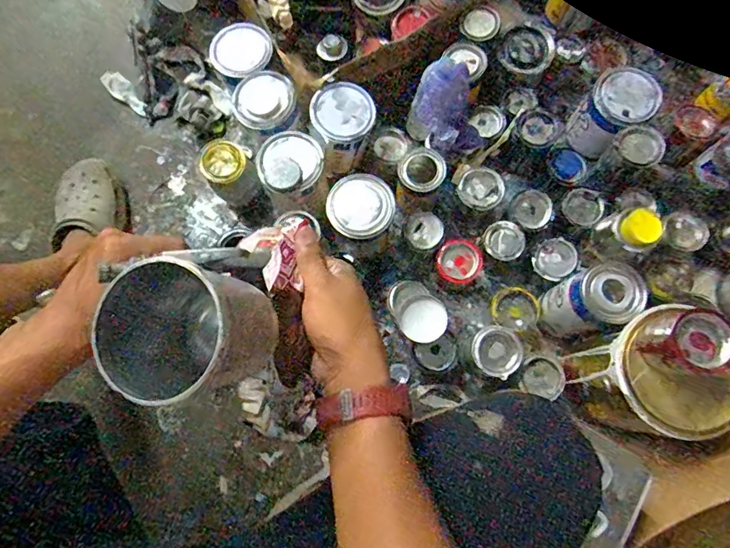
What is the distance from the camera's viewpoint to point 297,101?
772 millimetres

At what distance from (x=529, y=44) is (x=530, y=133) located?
0.519 feet

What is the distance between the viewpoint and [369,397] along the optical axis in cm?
34.6

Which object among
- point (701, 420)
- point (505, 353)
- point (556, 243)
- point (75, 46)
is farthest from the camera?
point (75, 46)

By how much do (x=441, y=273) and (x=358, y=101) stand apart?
31.0 cm

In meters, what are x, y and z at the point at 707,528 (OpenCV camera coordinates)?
(0.506, 0.376, 0.690)

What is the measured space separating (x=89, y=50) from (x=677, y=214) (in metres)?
1.234

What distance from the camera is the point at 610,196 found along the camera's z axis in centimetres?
76.5

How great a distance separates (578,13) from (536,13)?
76mm

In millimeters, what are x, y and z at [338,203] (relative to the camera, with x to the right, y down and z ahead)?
(-41, -108, 724)

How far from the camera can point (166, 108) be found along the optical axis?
3.055 ft

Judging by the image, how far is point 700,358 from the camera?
52.6 centimetres

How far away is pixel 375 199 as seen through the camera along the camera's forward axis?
2.372 feet

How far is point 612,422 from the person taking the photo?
0.662 meters

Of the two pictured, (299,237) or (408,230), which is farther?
(408,230)

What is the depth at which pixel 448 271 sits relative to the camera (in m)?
0.766

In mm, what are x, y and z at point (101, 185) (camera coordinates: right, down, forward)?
(-458, -153, 811)

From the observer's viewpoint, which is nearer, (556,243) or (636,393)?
(636,393)

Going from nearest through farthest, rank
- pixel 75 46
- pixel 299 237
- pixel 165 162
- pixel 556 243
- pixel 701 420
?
pixel 299 237 → pixel 701 420 → pixel 556 243 → pixel 165 162 → pixel 75 46

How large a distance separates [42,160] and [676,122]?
3.918 ft

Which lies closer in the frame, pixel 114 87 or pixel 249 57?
pixel 249 57

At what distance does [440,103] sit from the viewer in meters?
0.729

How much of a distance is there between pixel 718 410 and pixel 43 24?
1391 millimetres
